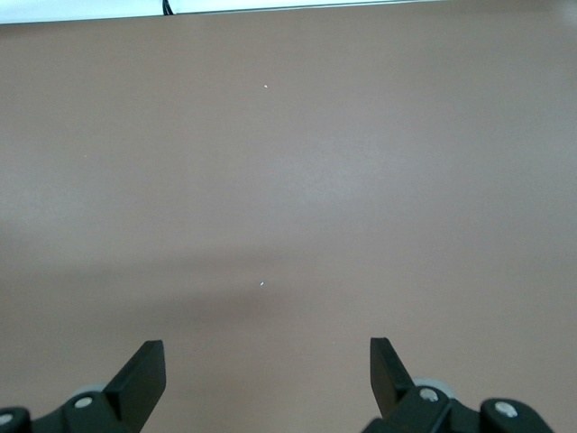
Q: Find the real distance, not the image one, between the point at (288, 305) and the point at (81, 225). [millimeters] No need to be exact.
A: About 392mm.
Q: I'd like the distance from the camera to the point at (81, 225). [millimeters] No need to be exact.
A: About 610mm.
Q: Could you work out the distance between the point at (307, 84) and the point at (232, 74), in millimeters? No need to be exact.
A: About 134mm.
Q: Please tell me the depth of the point at (232, 74) as seen from the camera. [millimeters] No need to be exact.
A: About 611mm.
Q: Depth to the point at (307, 84), please. [millimeters] No need to be exact.
A: About 613mm.
